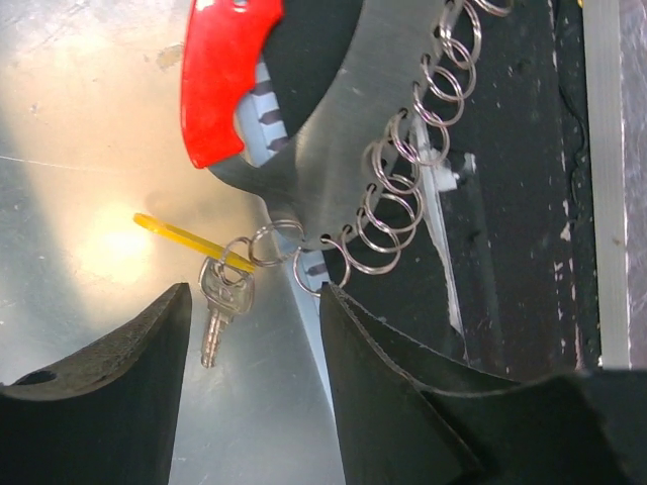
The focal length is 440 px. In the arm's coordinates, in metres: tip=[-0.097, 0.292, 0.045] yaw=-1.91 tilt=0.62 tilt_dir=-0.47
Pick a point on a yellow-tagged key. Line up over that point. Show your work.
Yellow-tagged key: pixel (219, 303)
Going straight down, the gripper lands at: (248, 267)
Gap right in the image ~ -0.012 m
Gap up in the image ~ -0.017 m
Image right, in the arm's axes = (cos(yaw), sin(yaw)) = (cos(-1.91), sin(-1.91)) = (-0.333, -0.943)
Image up, in the arm's axes = (-sin(yaw), cos(yaw)) = (0.943, -0.333)
Move = gap right * image right + gap up * image up = -0.012 * (-0.333, -0.943) + (-0.017) * (0.943, -0.333) = (-0.012, 0.017) m
New position = tip + move = (-0.097, 0.292) + (-0.012, 0.017) = (-0.109, 0.309) m
Length of the move = sqrt((-0.012)**2 + 0.017**2) = 0.021 m
Lined up before the move (within 0.02 m)? 0.021 >= 0.02, so no
